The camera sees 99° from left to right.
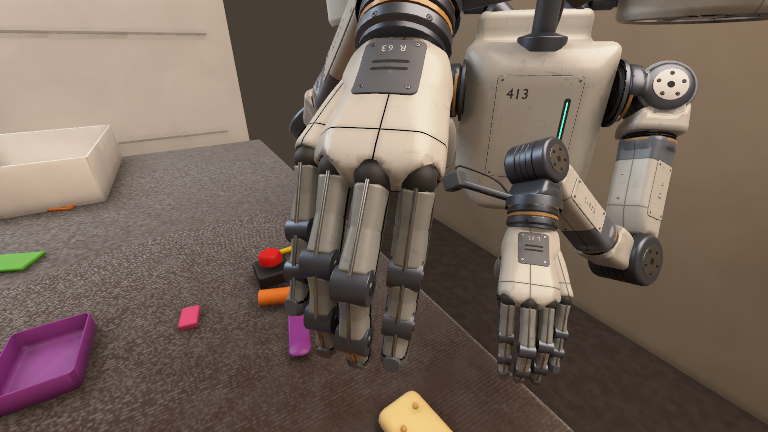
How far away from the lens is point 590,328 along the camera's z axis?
1.55m

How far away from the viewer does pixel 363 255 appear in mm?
137

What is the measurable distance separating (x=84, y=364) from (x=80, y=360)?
0.01 meters

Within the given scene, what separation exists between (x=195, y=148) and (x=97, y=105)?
1.320 ft

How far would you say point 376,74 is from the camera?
0.17 metres

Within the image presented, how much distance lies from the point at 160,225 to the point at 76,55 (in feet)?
3.41

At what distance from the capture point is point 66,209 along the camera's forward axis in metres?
0.99

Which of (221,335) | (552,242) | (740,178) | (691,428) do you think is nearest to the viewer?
(552,242)

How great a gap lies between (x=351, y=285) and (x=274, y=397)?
1.372 ft

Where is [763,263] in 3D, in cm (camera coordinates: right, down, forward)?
(123.2, 15.4, 106.7)

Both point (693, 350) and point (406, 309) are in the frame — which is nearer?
point (406, 309)

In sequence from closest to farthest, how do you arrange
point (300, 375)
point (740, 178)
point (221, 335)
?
1. point (300, 375)
2. point (221, 335)
3. point (740, 178)

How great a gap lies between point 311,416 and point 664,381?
1.54 m

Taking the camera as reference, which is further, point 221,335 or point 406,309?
point 221,335

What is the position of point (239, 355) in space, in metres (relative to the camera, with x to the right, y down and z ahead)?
(-0.229, 0.221, 0.521)

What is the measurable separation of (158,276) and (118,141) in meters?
1.21

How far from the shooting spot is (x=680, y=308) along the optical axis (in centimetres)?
129.5

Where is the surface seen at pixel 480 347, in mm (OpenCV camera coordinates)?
(156, 213, 533)

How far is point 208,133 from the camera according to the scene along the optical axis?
5.573 feet

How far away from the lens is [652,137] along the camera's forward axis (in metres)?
0.51

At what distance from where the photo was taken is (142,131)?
155.9 cm

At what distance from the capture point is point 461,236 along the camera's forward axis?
7.621 feet

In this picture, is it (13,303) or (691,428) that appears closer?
(13,303)
